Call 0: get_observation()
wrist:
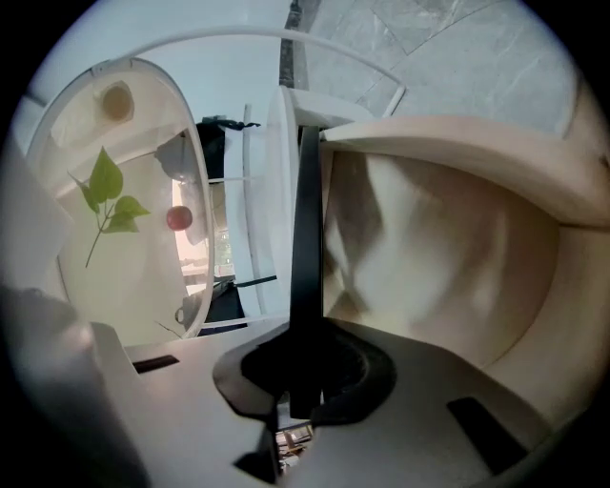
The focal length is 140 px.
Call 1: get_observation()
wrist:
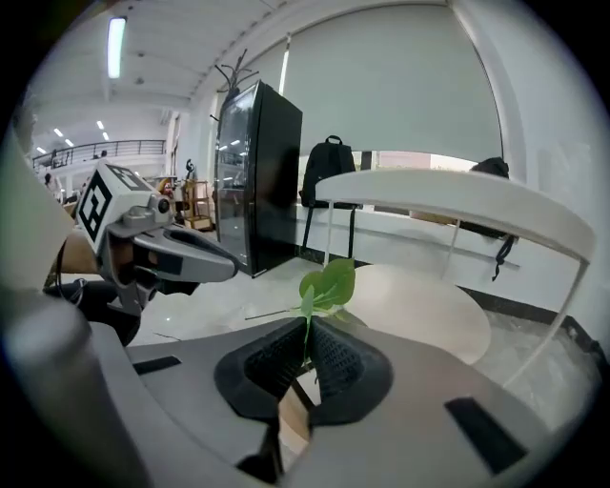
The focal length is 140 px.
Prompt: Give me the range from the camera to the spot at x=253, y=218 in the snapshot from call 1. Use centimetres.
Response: 70.2

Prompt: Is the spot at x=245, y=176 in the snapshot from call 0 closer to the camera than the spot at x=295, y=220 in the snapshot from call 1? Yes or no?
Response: Yes.

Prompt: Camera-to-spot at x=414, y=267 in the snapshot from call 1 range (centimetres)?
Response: 66.9

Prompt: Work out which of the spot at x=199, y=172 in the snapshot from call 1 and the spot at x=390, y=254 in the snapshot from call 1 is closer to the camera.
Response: spot at x=390, y=254 in the snapshot from call 1

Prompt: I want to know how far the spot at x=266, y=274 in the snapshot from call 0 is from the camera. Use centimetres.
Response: 75.5

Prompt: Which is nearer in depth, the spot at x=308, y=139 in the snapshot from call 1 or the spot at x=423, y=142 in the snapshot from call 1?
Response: spot at x=423, y=142 in the snapshot from call 1

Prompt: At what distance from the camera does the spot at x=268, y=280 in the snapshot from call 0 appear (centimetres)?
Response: 73.5

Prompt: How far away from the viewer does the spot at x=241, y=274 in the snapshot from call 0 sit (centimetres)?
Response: 69.6

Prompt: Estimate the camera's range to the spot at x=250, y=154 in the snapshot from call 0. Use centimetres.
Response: 64.8

